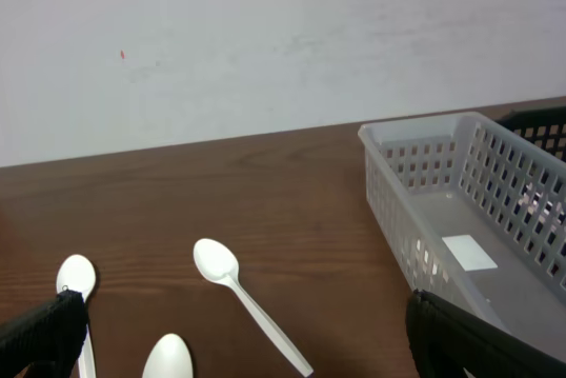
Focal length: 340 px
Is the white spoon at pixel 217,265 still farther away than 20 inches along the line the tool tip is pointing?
nope
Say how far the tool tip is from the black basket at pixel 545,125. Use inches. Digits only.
16.2
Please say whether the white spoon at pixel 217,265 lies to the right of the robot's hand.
nope
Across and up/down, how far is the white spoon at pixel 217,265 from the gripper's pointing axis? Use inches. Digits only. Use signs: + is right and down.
-0.9, 5.5
